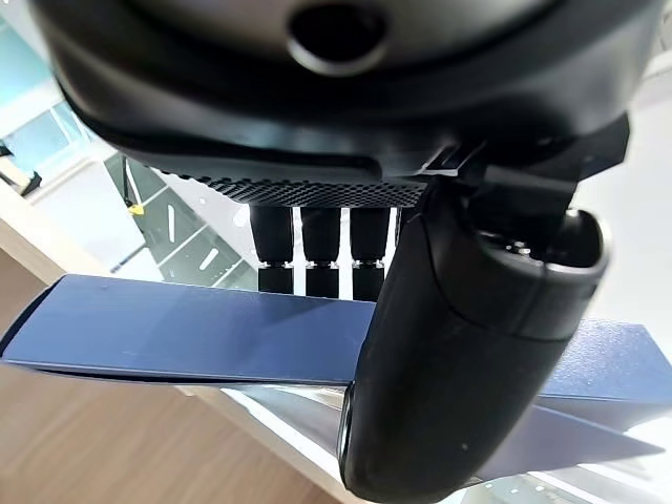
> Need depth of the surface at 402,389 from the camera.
0.08 m
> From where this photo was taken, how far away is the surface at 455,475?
0.08 m
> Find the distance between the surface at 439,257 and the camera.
0.06 m
